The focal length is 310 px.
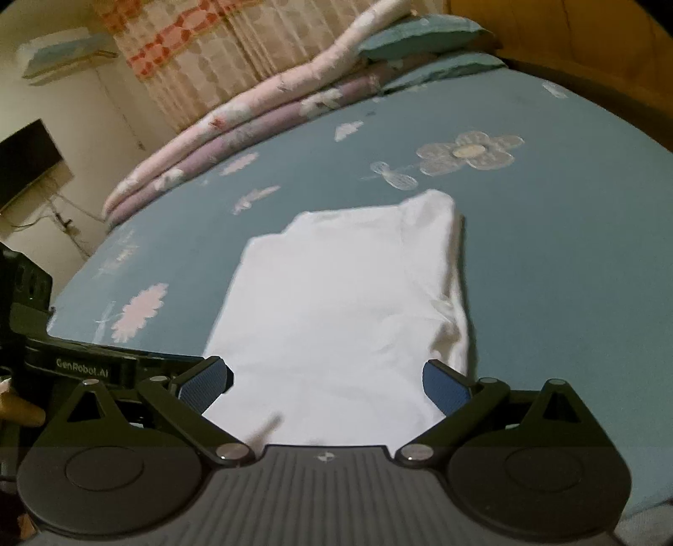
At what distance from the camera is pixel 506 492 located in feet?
0.132

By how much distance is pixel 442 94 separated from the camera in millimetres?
629

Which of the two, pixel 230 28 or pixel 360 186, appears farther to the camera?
pixel 230 28

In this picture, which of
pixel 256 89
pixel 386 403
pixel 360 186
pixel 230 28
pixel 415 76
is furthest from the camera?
pixel 230 28

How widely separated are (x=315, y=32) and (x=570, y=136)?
2234mm

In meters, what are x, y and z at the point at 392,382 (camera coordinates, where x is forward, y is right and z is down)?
(0.187, 0.040, 0.057)

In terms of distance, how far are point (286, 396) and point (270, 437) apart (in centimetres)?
3.3

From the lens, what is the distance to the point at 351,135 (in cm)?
62.3

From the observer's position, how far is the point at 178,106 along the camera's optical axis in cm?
222.1

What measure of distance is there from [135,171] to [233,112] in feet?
2.229

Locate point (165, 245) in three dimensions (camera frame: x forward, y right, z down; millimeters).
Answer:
(636, -364, -100)

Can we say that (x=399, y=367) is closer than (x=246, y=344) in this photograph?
Yes

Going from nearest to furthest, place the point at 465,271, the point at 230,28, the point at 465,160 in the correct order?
the point at 465,271
the point at 465,160
the point at 230,28

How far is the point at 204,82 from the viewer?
81.14 inches

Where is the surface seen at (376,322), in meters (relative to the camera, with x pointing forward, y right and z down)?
(0.226, 0.035, 0.023)

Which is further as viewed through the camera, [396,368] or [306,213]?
[306,213]

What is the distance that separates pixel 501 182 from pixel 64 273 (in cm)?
224.9

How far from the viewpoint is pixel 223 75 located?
2012mm

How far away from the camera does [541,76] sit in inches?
19.54

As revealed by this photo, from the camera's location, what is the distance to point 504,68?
2.170ft

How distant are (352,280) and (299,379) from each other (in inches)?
3.85

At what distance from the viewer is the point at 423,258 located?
244 mm

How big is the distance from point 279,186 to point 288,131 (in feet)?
1.762
